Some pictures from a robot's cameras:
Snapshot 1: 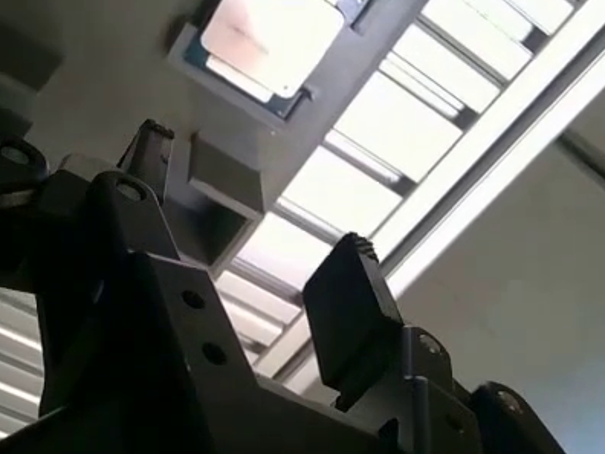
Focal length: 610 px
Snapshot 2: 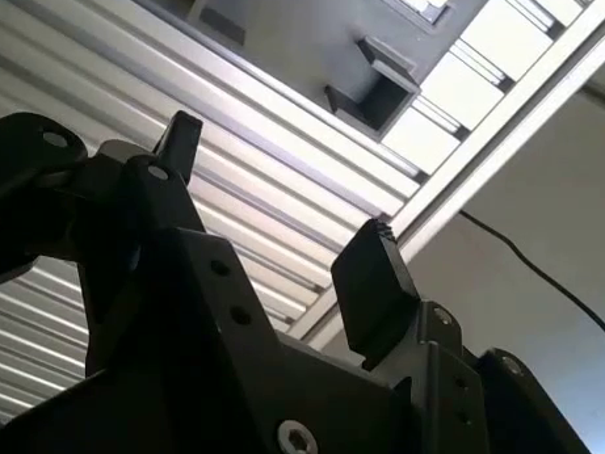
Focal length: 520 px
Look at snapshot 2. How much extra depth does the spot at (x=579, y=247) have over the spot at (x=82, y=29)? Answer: 121.8cm.
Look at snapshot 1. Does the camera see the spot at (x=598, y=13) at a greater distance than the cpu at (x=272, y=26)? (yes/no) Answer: Yes.
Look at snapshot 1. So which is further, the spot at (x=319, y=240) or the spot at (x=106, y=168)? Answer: The spot at (x=319, y=240).
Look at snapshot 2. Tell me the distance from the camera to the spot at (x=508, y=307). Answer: 162.9cm.
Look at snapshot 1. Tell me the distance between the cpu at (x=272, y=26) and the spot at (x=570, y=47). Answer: 12.7cm.
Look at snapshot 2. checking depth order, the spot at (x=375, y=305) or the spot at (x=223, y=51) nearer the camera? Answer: The spot at (x=375, y=305).
